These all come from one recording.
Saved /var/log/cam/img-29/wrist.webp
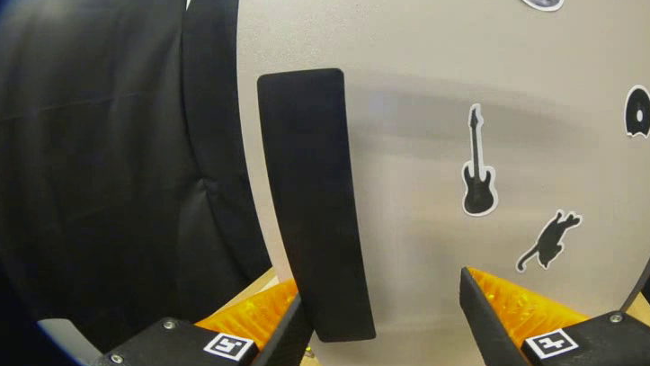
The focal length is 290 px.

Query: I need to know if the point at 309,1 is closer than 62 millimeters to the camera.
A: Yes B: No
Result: B
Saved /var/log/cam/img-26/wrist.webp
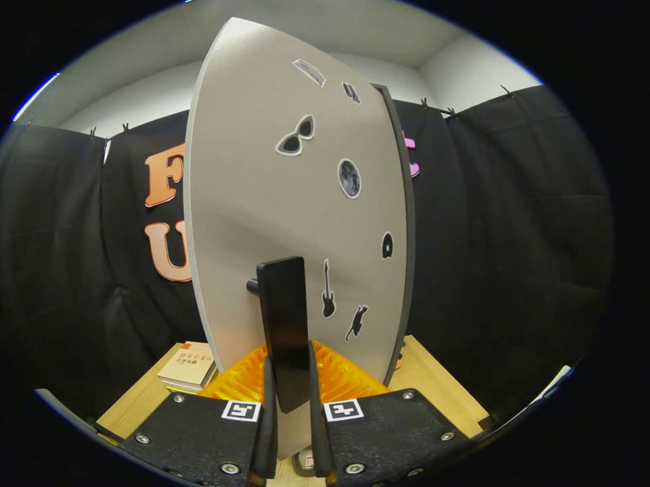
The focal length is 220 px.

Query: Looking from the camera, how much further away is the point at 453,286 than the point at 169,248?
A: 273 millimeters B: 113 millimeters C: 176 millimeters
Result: C
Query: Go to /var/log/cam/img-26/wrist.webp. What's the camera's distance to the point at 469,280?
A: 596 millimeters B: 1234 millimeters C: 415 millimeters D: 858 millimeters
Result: D
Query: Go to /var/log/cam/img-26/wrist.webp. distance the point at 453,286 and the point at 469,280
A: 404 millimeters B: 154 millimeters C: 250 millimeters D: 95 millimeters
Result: D
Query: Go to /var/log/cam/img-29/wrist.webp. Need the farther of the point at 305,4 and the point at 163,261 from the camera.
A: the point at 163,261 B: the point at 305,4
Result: A
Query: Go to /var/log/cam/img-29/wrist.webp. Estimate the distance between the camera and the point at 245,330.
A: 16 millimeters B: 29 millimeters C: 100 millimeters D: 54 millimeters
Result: C
